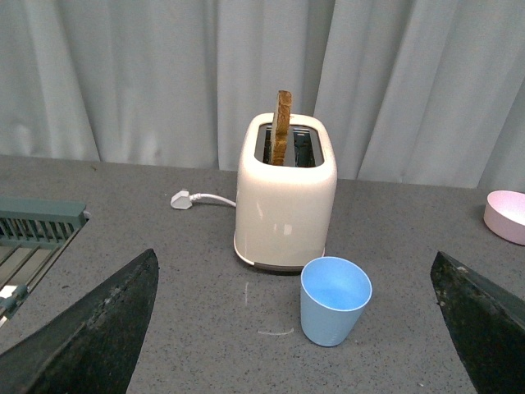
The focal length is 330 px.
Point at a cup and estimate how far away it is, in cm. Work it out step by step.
Location: (336, 287)
Opposite edges: (336, 257), (336, 344)
Size in the image = 344 − 257 = 87 px
True size ≈ 9.9 cm
Distance = focal length × true size / size in the image = 330 × 9.9 / 87 = 37.6 cm
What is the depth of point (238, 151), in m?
0.705
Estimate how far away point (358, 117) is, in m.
0.651
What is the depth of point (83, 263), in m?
0.479
